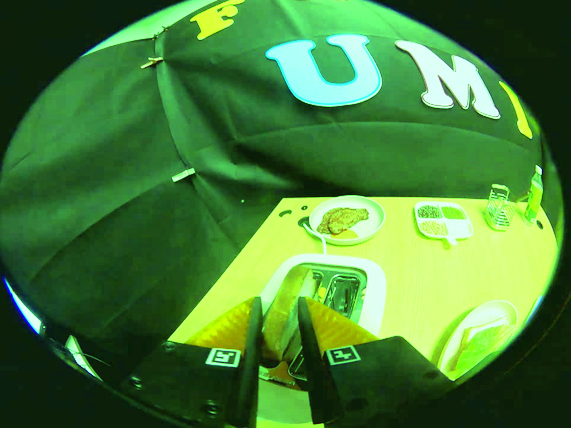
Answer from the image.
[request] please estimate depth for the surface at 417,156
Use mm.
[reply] about 481 mm
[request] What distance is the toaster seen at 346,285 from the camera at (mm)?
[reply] about 159 mm
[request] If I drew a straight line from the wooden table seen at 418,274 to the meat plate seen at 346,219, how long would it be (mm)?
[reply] about 245 mm
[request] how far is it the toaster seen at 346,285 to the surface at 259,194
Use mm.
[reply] about 661 mm
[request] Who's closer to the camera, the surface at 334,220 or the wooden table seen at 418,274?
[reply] the wooden table seen at 418,274
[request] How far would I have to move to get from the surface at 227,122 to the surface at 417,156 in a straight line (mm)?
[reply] about 658 mm
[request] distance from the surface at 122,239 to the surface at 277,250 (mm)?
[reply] about 497 mm
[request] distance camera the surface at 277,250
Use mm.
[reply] about 476 mm
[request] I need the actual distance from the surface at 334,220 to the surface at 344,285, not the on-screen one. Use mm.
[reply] about 349 mm
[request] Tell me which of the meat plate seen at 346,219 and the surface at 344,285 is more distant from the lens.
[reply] the meat plate seen at 346,219
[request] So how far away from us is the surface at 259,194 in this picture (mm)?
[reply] about 778 mm
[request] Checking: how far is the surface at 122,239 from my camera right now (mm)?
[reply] about 452 mm
